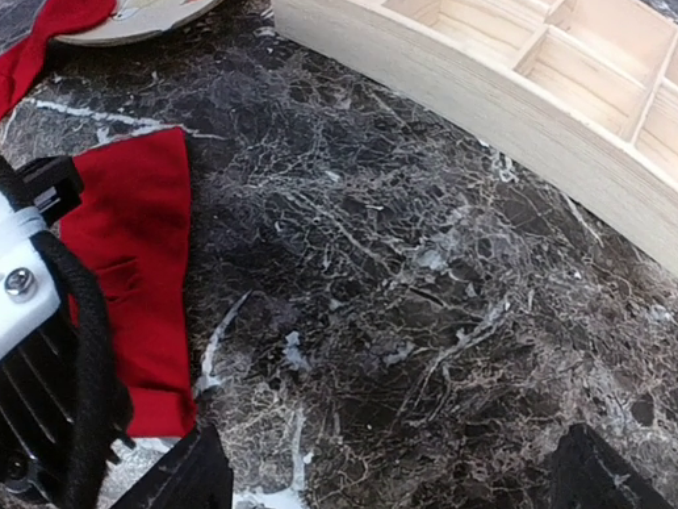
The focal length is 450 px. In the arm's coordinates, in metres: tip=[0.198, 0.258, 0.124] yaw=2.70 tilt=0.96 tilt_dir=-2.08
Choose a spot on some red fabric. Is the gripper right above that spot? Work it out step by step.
Red fabric: pixel (78, 7)
Going straight down, the gripper lands at: (370, 455)
Gap right in the image ≈ -0.246 m
Gap up in the image ≈ 0.304 m
Image right, in the arm's axes = (cos(yaw), sin(yaw)) = (cos(2.70), sin(2.70)) = (-0.904, 0.427)
Image up, in the arm's axes = (-sin(yaw), cos(yaw)) = (-0.427, -0.904)
Move = gap right · image right + gap up · image up = -0.246 · (-0.904, 0.427) + 0.304 · (-0.427, -0.904) = (0.093, -0.380) m
Target = tip + move = (0.198, 0.258) + (0.093, -0.380) = (0.291, -0.122) m
Distance to move = √(0.093² + (-0.380)²) = 0.391 m
Lined up (within 0.02 m)? 0.391 ≥ 0.02, so no
